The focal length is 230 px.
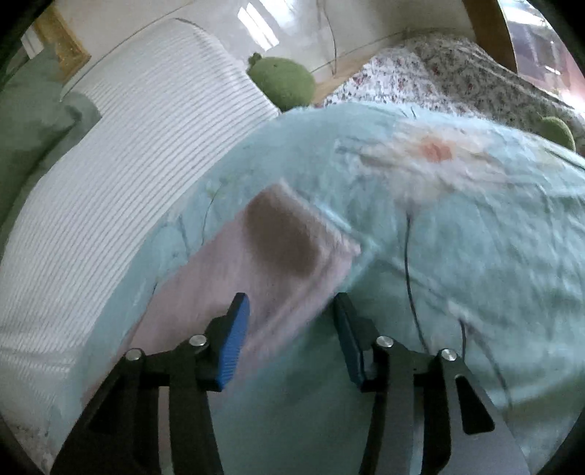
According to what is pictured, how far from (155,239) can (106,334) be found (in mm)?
175

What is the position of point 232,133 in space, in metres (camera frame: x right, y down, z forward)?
(-0.116, -0.218, 0.413)

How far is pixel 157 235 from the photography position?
0.982ft

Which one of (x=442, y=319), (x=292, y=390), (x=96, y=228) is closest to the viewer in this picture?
(x=442, y=319)

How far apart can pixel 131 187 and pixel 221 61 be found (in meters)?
0.34

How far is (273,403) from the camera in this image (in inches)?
4.52

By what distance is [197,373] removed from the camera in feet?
0.20

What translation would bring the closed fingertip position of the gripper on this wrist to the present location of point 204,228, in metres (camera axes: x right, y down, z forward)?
(-0.098, -0.050, 0.116)

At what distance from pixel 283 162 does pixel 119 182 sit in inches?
12.66

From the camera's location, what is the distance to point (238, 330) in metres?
0.10

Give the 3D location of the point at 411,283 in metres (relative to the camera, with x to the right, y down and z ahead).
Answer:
(0.070, 0.025, 0.114)

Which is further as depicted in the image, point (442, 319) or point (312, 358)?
point (312, 358)

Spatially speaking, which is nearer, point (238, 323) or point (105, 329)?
point (238, 323)

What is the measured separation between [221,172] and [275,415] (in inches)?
11.18

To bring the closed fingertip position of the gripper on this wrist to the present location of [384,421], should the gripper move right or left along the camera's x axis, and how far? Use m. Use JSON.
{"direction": "right", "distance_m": 0.023}

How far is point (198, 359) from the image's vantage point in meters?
0.07

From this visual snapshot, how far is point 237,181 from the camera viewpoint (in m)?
0.26

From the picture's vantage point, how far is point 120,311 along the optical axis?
0.25m

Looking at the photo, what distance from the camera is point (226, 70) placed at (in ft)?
1.25

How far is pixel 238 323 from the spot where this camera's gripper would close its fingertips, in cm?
4.0

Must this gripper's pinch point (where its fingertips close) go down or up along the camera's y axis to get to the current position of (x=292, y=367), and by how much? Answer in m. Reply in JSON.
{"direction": "down", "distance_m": 0.042}

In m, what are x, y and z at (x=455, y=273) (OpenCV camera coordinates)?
(0.095, 0.019, 0.103)

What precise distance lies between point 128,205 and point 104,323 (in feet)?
0.71

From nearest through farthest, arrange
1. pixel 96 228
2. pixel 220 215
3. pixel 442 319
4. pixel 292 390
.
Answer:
pixel 442 319, pixel 292 390, pixel 220 215, pixel 96 228

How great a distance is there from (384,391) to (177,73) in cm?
54.8

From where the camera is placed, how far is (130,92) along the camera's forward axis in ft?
0.95

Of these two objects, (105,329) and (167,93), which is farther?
(167,93)
